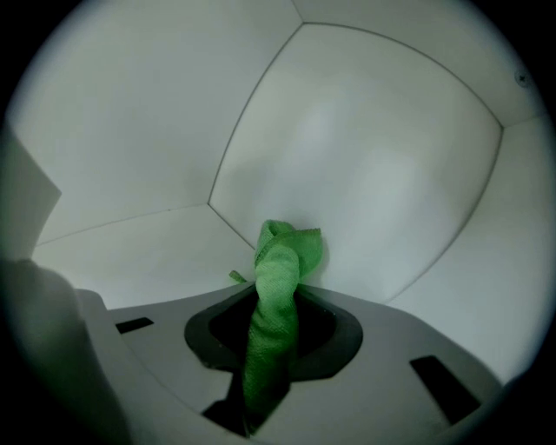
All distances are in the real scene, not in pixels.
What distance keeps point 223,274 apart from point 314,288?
0.087m

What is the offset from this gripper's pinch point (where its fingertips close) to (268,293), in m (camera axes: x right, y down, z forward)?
(-0.001, -0.002, -0.022)

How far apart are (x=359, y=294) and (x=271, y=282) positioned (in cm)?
10.4

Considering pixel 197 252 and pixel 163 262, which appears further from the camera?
pixel 197 252

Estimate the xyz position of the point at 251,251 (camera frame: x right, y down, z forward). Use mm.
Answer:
(-35, 40, 158)

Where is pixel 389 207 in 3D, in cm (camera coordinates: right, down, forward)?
(9.3, -1.0, 9.3)

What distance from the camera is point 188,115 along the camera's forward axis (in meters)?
0.086

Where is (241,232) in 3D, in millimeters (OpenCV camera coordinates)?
(-50, 17, 165)

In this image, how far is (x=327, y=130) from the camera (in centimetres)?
10.0

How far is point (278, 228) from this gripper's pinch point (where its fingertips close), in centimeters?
4.7

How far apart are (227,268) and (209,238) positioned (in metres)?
0.043

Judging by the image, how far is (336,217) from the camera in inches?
4.51

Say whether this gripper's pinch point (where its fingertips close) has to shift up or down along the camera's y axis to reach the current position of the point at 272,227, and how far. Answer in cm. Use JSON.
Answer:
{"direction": "up", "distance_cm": 4.6}

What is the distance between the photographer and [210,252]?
0.130 metres

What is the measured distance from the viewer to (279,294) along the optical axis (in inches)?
3.33

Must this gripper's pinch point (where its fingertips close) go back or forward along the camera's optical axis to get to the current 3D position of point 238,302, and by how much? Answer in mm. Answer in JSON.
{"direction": "back", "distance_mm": 34}

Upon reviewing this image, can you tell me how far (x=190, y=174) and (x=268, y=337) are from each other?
0.176 m

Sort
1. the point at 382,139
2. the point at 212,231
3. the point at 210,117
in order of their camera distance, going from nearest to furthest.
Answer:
the point at 382,139, the point at 210,117, the point at 212,231

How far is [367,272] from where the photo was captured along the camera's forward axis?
11.1 centimetres

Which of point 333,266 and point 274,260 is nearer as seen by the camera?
point 274,260

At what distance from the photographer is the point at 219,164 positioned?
0.500ft

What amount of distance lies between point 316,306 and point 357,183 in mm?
99

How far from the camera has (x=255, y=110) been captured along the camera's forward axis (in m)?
0.120

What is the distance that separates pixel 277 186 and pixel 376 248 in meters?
0.113

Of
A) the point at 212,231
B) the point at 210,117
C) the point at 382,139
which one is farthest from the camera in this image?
the point at 212,231

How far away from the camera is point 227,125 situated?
0.402ft

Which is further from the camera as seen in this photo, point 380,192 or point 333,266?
point 333,266
